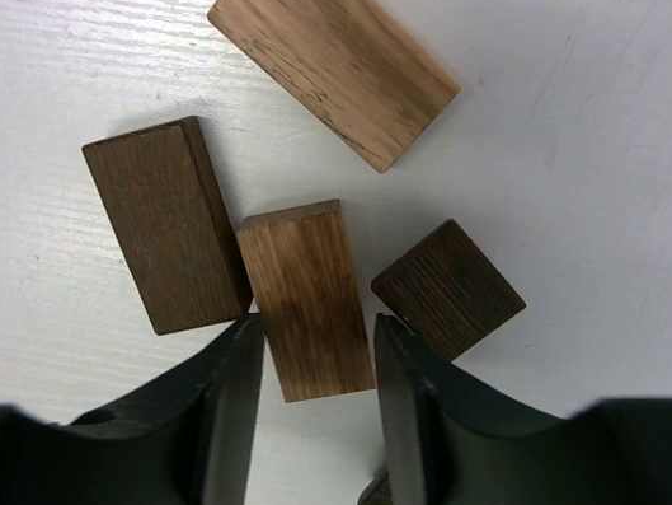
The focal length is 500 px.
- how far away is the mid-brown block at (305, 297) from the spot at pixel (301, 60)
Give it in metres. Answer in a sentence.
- The direct distance between the spot at pixel (301, 60) and the mid-brown block at (305, 297) works out to 0.063 metres.
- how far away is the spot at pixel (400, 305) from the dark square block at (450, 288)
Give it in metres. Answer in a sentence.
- The direct distance between the dark square block at (450, 288) and the spot at pixel (400, 305) works out to 0.015 metres.
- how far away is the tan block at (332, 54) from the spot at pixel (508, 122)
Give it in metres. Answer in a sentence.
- The direct distance between the spot at pixel (508, 122) and the tan block at (332, 54) works out to 0.054 metres.
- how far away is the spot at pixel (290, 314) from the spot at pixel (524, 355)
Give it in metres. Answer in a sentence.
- The direct distance between the spot at pixel (524, 355) and the spot at pixel (290, 314) works out to 0.081 metres.
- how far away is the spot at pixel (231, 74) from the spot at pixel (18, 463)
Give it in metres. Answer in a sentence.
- The direct distance between the spot at pixel (18, 463) and the spot at pixel (231, 74) works out to 0.120 metres.
